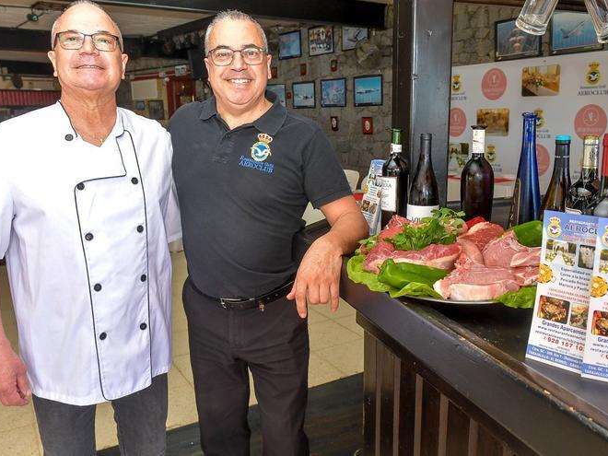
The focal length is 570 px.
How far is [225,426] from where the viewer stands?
2.19 m

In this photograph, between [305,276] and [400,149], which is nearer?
[305,276]

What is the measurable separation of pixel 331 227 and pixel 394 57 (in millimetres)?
667

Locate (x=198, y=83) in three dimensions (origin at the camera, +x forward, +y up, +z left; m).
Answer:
(11.73, 2.95, 2.15)

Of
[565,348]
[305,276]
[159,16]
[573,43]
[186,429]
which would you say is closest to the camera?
[565,348]

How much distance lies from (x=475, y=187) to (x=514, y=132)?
4.07 metres

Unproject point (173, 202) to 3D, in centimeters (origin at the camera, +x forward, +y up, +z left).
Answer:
(201, 9, 45)

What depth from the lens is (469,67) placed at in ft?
19.8

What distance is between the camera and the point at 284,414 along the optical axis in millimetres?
2112

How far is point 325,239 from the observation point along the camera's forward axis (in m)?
1.55

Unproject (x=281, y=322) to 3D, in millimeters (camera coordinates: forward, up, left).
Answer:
(2042, -339, 80)

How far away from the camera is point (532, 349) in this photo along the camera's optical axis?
953 mm

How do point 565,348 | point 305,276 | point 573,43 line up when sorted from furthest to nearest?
point 573,43 → point 305,276 → point 565,348

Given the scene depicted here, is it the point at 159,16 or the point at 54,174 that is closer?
the point at 54,174

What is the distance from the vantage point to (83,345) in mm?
1726

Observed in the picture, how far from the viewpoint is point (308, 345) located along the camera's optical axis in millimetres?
2174

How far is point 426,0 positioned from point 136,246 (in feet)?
4.08

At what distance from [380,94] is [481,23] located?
5.77ft

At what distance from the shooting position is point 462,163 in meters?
6.20

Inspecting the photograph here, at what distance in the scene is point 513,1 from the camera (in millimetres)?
2796

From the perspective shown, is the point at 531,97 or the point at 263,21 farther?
the point at 263,21

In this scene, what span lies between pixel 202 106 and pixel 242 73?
0.97 ft

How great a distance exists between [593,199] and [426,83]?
31.8 inches
